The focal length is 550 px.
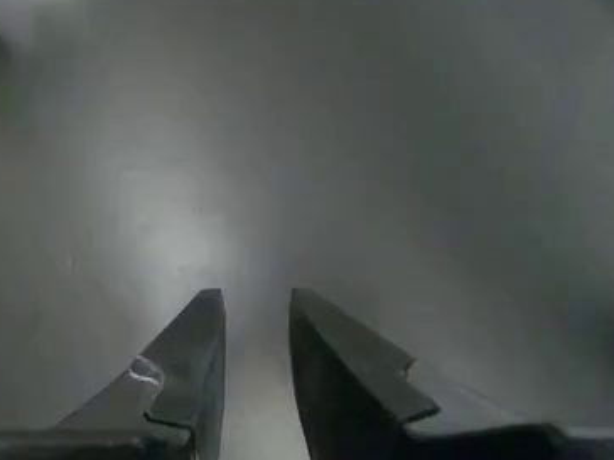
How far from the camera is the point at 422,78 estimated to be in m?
0.292

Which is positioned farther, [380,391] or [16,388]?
[16,388]

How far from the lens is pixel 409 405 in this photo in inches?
2.59

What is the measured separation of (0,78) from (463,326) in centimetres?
28.0

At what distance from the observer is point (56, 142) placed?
0.284 metres

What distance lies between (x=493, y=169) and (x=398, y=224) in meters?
0.053

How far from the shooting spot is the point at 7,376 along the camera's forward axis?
272 millimetres

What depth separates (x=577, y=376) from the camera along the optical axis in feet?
0.916

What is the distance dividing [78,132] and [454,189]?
0.199 metres

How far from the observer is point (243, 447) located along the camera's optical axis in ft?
0.894

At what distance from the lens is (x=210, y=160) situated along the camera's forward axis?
0.286 meters

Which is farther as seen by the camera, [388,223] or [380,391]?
[388,223]

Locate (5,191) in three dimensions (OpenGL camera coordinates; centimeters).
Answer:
(-16.5, 2.1, -28.1)

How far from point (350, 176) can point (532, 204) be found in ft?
0.288

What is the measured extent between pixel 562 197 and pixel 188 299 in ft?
0.622

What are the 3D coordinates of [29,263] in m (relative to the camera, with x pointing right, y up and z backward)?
(-0.149, -0.018, -0.278)

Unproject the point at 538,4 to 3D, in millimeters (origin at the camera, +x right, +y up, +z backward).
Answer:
(115, 114, -297)

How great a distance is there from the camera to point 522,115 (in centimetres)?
29.1

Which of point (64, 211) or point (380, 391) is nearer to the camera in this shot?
point (380, 391)

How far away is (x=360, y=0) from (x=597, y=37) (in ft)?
0.384

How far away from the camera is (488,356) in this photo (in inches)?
11.01
